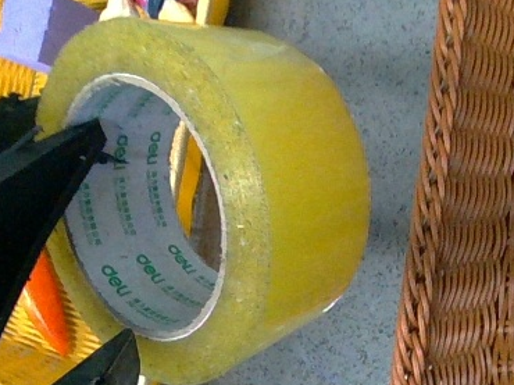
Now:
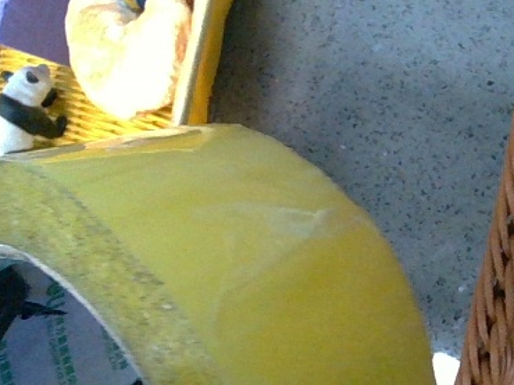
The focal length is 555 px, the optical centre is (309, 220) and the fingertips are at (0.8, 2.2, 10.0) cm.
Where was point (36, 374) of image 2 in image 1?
[107, 214]
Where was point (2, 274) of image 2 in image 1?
[91, 123]
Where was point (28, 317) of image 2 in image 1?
[104, 163]
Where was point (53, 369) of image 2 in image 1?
[117, 213]
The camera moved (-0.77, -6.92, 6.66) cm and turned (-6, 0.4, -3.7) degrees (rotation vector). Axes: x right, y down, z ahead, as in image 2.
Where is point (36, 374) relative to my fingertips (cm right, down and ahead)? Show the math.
In image 1: (107, 214)
Lens distortion: small
Corrected for the turn = (107, 214) rotated by (6, -0.4, 3.7) degrees = (104, 142)
Parallax in y = 142 - 374 = -232 px
Pixels from centre = 142 - 220 = -78 px
Depth = (focal length · move down - pixels from centre · move ahead) / parallax = (555 · (-6.92) - (-78) · 6.66) / (-232) = (-3840.6 - (-519.48)) / (-232) = -3321.12 / (-232) = 14.3 cm
Right of the camera = (x - centre x) · depth / focal length = (36 - 309) · 14.3 / 555 = -7.0 cm
Down from the camera = (y - centre y) · depth / focal length = (374 - 220) · 14.3 / 555 = 4.0 cm
From the fingertips = (right, down, depth) - fingertips = (-7.0, 4.0, 14.3) - (0.8, 2.2, 10.0) = (-7.8, 1.8, 4.3) cm
Between the fingers? no
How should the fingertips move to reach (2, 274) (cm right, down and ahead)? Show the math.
In image 1: (91, 123)
Lens distortion: small
Corrected for the turn = (91, 123) rotated by (6, -0.4, 3.7) degrees = (90, 47)
Parallax in y = 47 - 274 = -227 px
Pixels from centre = 47 - 220 = -173 px
Depth = (focal length · move down - pixels from centre · move ahead) / parallax = (555 · (-6.92) - (-173) · 6.66) / (-227) = (-3840.6 - (-1152.18)) / (-227) = -2688.42 / (-227) = 11.8 cm
Right of the camera = (x - centre x) · depth / focal length = (2 - 309) · 11.8 / 555 = -6.5 cm
Down from the camera = (y - centre y) · depth / focal length = (274 - 220) · 11.8 / 555 = 1.1 cm
From the fingertips = (right, down, depth) - fingertips = (-6.5, 1.1, 11.8) - (0.8, 2.2, 10.0) = (-7.3, -1.1, 1.8) cm
Between the fingers? no
